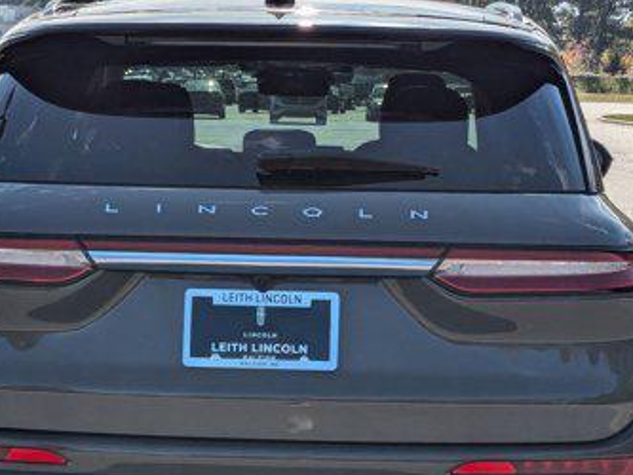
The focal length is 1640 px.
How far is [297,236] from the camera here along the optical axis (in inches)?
141

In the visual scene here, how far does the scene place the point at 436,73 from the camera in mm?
4157

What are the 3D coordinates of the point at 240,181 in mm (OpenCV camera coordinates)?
(-176, -130, 3802)

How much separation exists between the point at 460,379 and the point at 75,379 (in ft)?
2.78

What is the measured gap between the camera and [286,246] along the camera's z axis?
3.58 meters

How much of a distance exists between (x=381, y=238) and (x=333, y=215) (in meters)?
0.12

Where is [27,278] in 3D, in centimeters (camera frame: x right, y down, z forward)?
(-64, 9, 360)

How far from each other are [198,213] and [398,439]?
2.18 ft

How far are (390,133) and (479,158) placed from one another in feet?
0.73

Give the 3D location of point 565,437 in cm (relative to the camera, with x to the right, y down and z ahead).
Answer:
(55, 44, 365)

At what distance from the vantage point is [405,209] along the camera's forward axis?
3.69 meters

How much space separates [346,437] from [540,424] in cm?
43

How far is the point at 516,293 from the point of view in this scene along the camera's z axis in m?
3.63

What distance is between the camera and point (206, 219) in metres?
3.61

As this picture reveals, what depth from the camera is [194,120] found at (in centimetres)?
421

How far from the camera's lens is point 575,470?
12.0ft

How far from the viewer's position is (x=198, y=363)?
3.59 m

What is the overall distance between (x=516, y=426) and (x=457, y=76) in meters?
1.01
